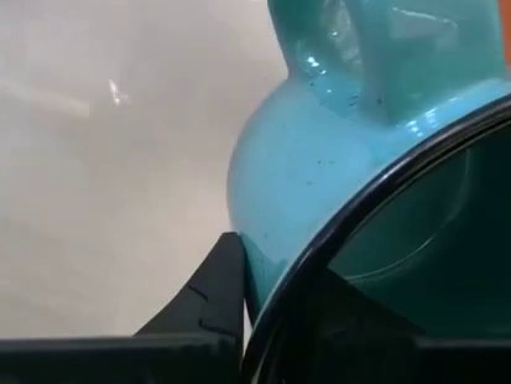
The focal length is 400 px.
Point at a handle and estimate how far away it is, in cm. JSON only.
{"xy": [385, 21], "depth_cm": 7.8}
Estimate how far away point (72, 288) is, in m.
0.252
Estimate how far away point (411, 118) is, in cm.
8.2
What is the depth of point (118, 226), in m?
0.244
